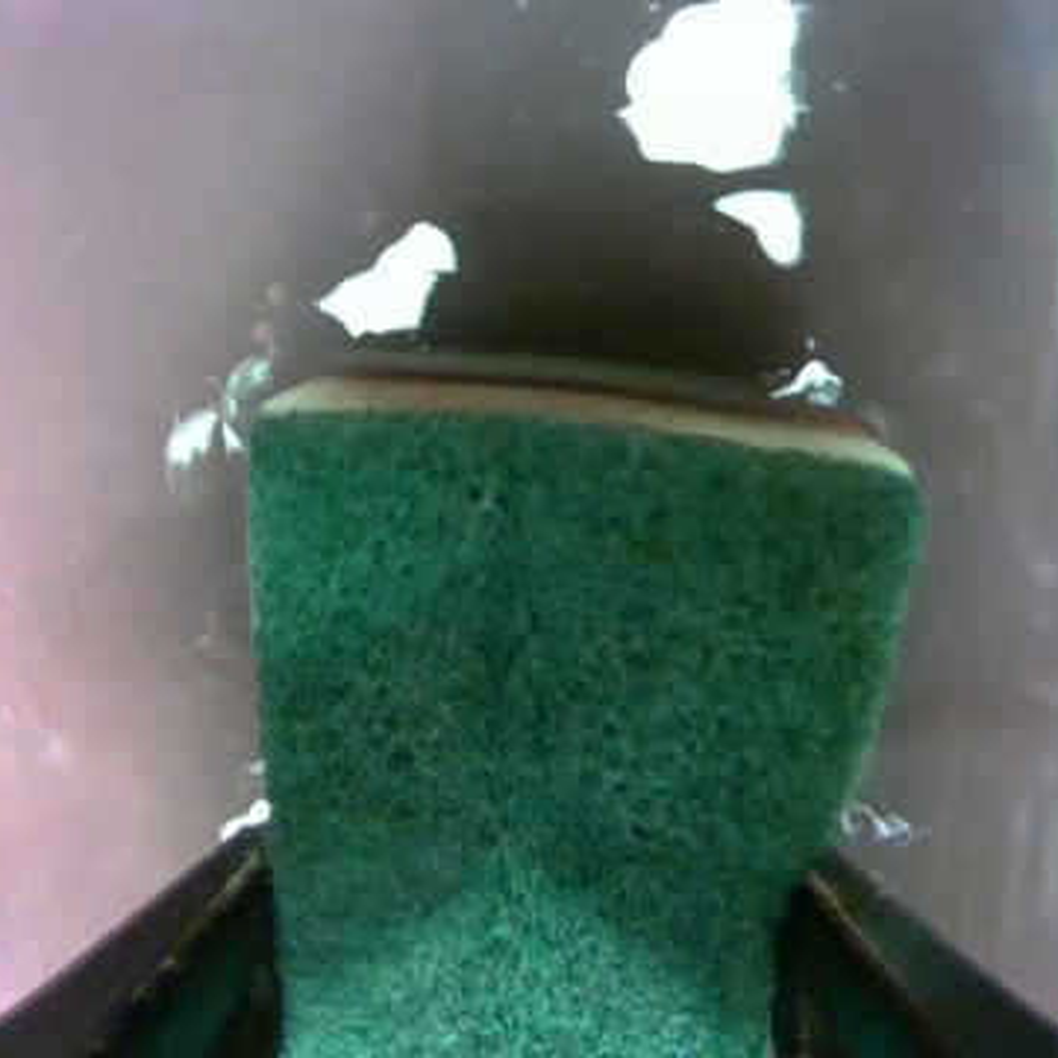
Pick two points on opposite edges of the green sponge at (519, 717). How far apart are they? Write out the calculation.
Physical size ≈ 5.0 cm
Opposite edges: (263, 717), (874, 717)
Apparent size = 874 - 263 = 611 px
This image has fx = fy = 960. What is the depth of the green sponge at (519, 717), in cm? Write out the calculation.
Depth = focal length · physical size / apparent size = 960 · 5.0 / 611 = 7.9 cm
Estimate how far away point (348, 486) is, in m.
0.073
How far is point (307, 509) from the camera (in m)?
0.074
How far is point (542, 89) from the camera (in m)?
0.094
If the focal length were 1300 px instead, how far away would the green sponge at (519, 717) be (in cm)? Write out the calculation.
Depth = focal length · physical size / apparent size = 1300 · 5.0 / 611 = 10.6 cm
